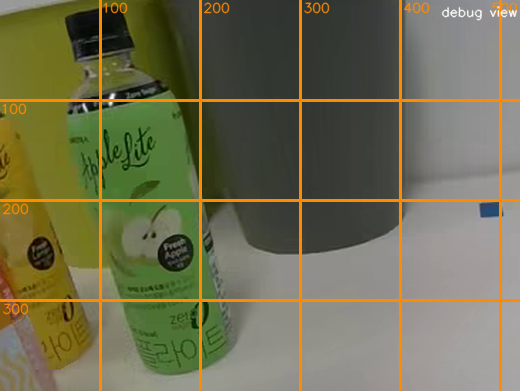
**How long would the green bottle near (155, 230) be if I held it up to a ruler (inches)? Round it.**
8 inches

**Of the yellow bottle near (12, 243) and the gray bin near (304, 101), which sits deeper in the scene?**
the gray bin

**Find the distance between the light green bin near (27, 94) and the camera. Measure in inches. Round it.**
18 inches

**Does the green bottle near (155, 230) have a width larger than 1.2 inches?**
yes

